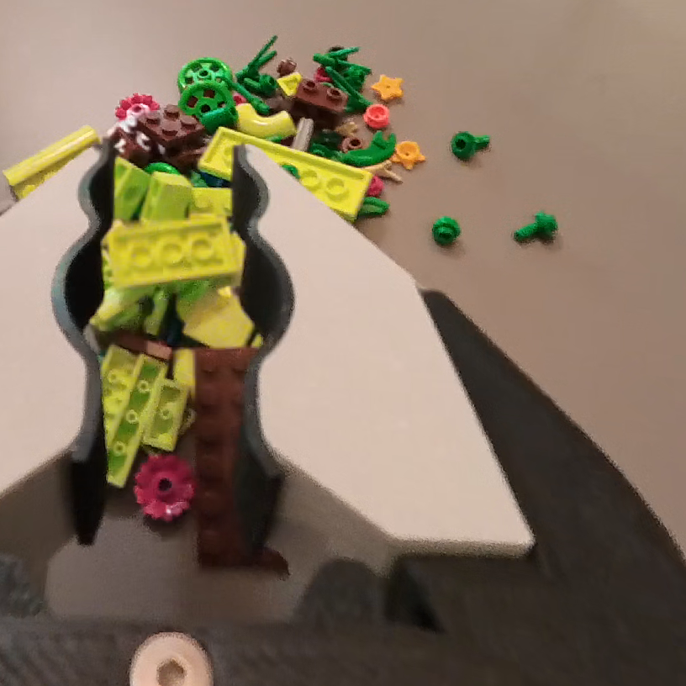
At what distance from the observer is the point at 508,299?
7.75 inches

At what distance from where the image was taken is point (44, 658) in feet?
0.172

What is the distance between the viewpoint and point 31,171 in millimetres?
190

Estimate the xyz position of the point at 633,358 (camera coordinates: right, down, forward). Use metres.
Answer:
(0.067, 0.001, 0.194)

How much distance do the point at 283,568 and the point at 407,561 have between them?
0.102 metres

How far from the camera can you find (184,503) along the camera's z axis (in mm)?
164

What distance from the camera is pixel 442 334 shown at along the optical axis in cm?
9.3

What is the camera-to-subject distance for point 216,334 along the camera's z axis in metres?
0.172

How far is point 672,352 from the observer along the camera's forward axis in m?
0.195

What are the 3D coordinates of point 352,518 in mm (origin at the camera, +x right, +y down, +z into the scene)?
(0, 16, 72)

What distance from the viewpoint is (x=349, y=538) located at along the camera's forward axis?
0.073 meters

